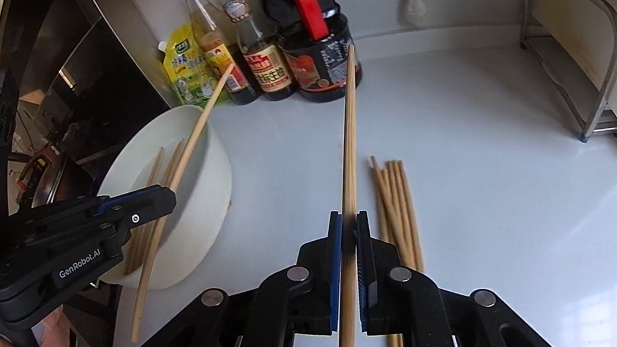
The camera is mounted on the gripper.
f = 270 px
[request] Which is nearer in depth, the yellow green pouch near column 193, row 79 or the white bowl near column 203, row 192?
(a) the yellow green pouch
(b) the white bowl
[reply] (b)
